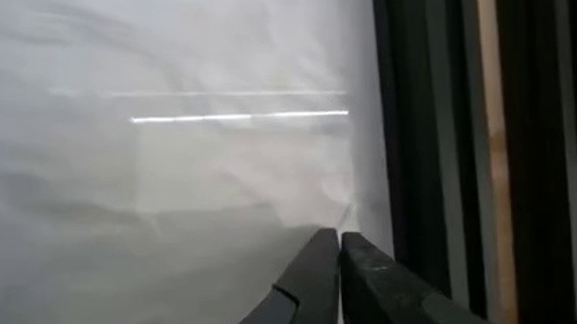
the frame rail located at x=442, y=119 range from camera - 11 centimetres
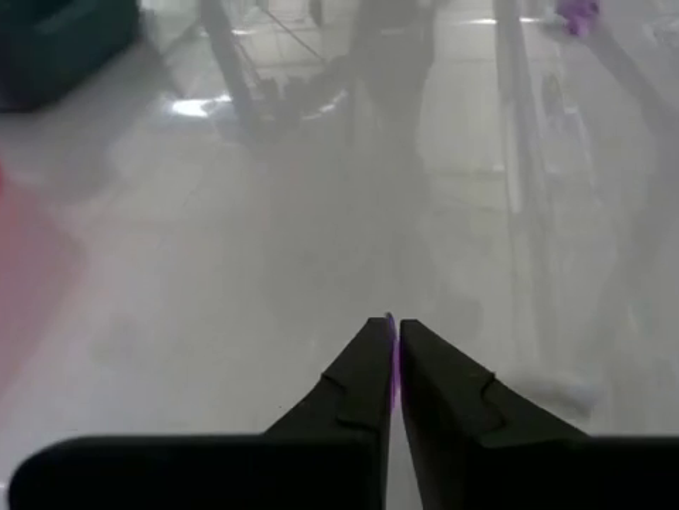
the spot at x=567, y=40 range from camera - 26 centimetres
